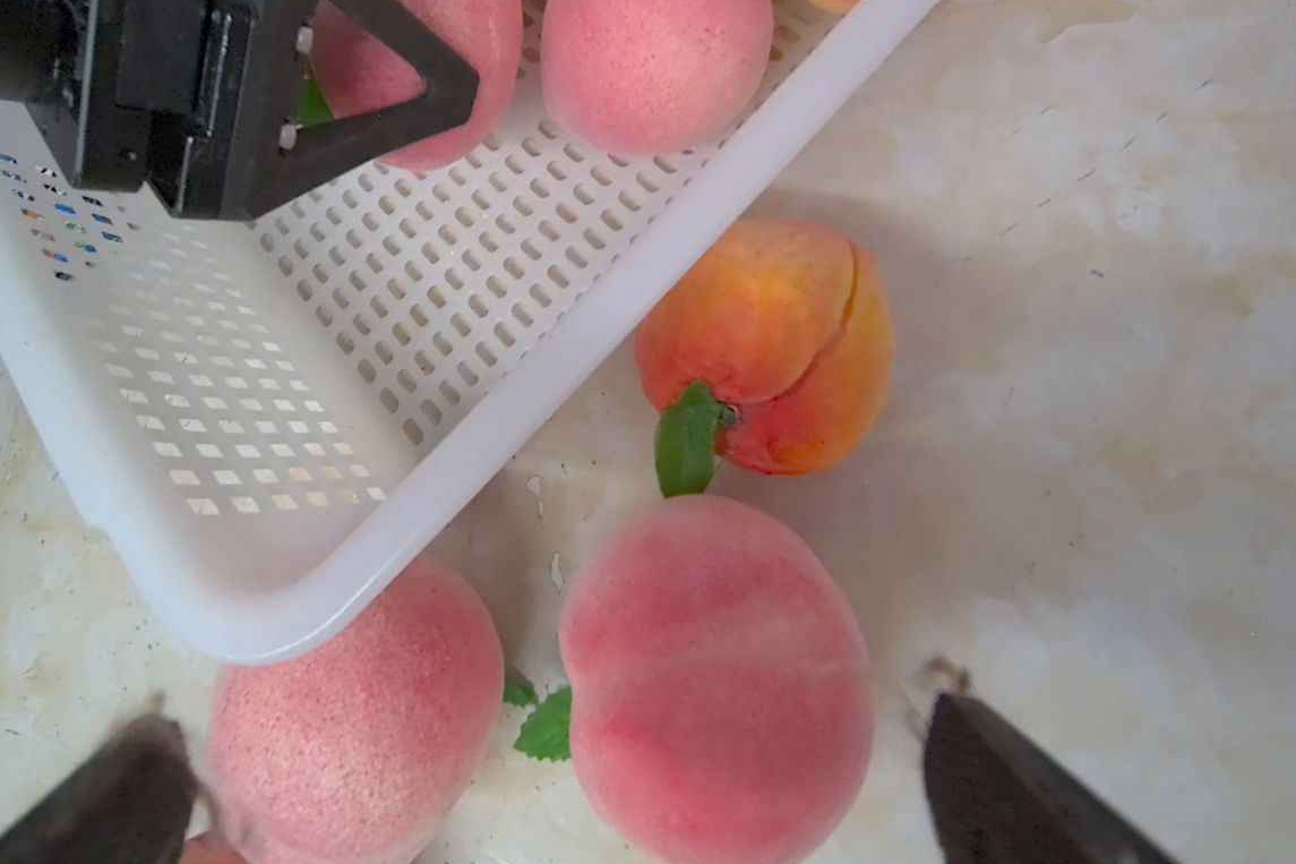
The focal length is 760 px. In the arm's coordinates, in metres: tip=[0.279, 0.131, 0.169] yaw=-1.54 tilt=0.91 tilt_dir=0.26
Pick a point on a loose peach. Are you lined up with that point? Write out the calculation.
Loose peach: pixel (715, 687)
Going straight down, the gripper lands at: (667, 720)
Offset right in the picture ≈ 0.011 m
Offset up in the picture ≈ 0.007 m
Picture right, in the arm's axes = (cos(yaw), sin(yaw)) = (cos(-1.54), sin(-1.54)) = (0.031, -1.000)
Picture up, in the arm's axes = (-sin(yaw), cos(yaw)) = (1.000, 0.031)
Move = offset right × picture right + offset up × picture up = 0.011 × (0.031, -1.000) + 0.007 × (1.000, 0.031) = (0.007, -0.011) m
New position = tip + move = (0.279, 0.131) + (0.007, -0.011) = (0.286, 0.120) m
Distance to move = √(0.007² + (-0.011)²) = 0.013 m
Lined up (within 0.02 m)? 0.013 < 0.02, so yes
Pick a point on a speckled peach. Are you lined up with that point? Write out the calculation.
Speckled peach: pixel (359, 721)
Going straight down, the gripper lands at: (667, 720)
Offset right in the picture ≈ -0.074 m
Offset up in the picture ≈ -0.002 m
Picture right, in the arm's axes = (cos(yaw), sin(yaw)) = (cos(-1.54), sin(-1.54)) = (0.031, -1.000)
Picture up, in the arm's axes = (-sin(yaw), cos(yaw)) = (1.000, 0.031)
Move = offset right × picture right + offset up × picture up = -0.074 × (0.031, -1.000) + (-0.002) × (1.000, 0.031) = (-0.004, 0.074) m
New position = tip + move = (0.279, 0.131) + (-0.004, 0.074) = (0.275, 0.205) m
Distance to move = √((-0.004)² + 0.074²) = 0.074 m
Lined up (within 0.02 m)? 0.074 ≥ 0.02, so no
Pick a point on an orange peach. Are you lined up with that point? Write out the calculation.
Orange peach: pixel (770, 352)
Going straight down, the gripper lands at: (667, 720)
Offset right in the picture ≈ 0.031 m
Offset up in the picture ≈ 0.082 m
Picture right, in the arm's axes = (cos(yaw), sin(yaw)) = (cos(-1.54), sin(-1.54)) = (0.031, -1.000)
Picture up, in the arm's axes = (-sin(yaw), cos(yaw)) = (1.000, 0.031)
Move = offset right × picture right + offset up × picture up = 0.031 × (0.031, -1.000) + 0.082 × (1.000, 0.031) = (0.083, -0.028) m
New position = tip + move = (0.279, 0.131) + (0.083, -0.028) = (0.362, 0.103) m
Distance to move = √(0.083² + (-0.028)²) = 0.088 m
Lined up (within 0.02 m)? 0.088 ≥ 0.02, so no
